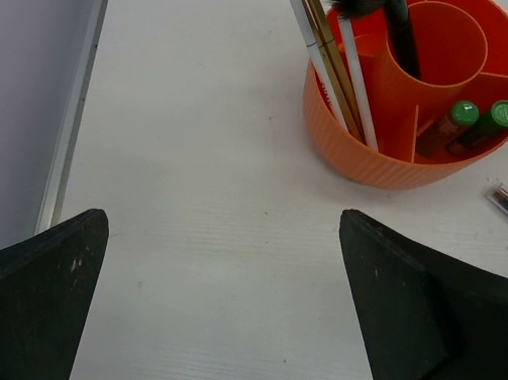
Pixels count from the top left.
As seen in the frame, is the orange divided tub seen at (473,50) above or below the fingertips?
above

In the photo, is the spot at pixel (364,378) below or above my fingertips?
below

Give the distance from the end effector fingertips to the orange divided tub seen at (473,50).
20.9cm

